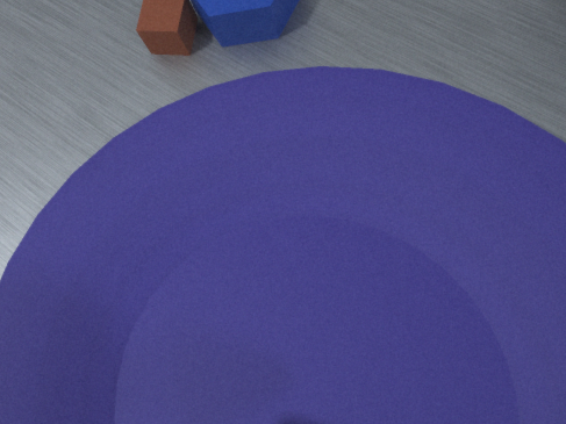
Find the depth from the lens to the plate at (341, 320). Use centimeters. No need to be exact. 18 cm.
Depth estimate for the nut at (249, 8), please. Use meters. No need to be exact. It's roughly 0.20 m from the lens.
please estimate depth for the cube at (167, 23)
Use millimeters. About 210 mm from the camera.
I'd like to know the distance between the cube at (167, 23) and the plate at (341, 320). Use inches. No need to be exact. 5 in
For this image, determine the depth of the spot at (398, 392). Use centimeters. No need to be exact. I'd estimate 18 cm.
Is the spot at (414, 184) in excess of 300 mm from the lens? no
